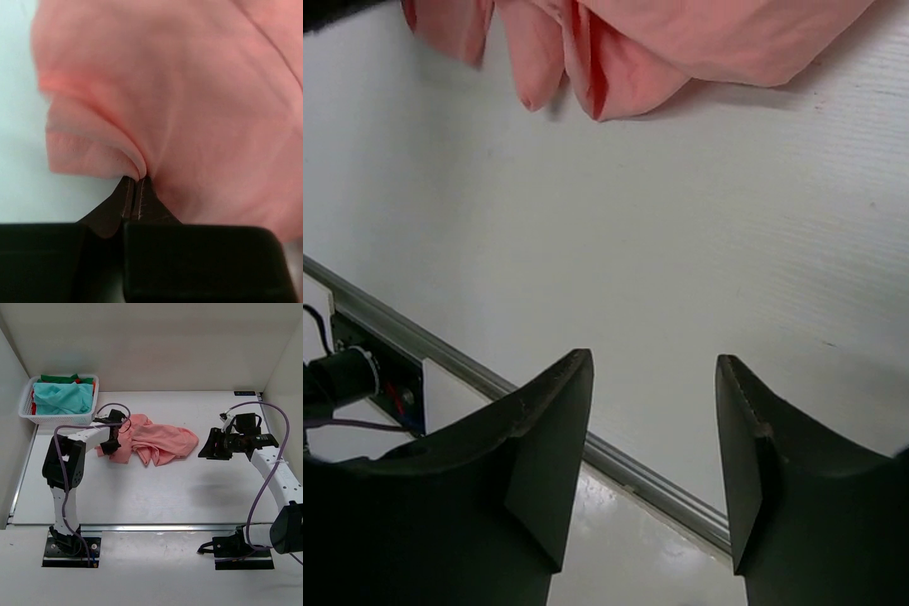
Q: how much distance between gripper fingers and the pink t-shirt at x=647, y=38
[millimetres] Digits only.
A: 194
